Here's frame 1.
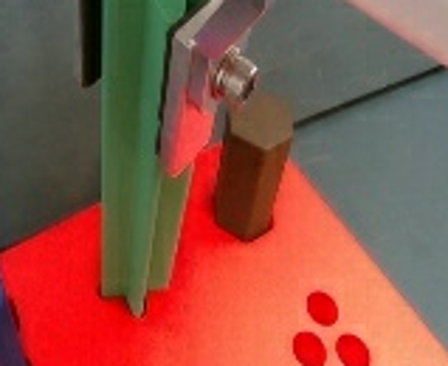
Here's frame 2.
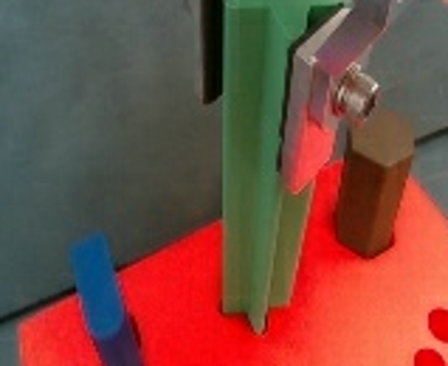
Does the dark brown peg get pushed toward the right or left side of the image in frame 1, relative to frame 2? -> Left
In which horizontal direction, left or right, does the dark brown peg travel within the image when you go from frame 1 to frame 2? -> Right
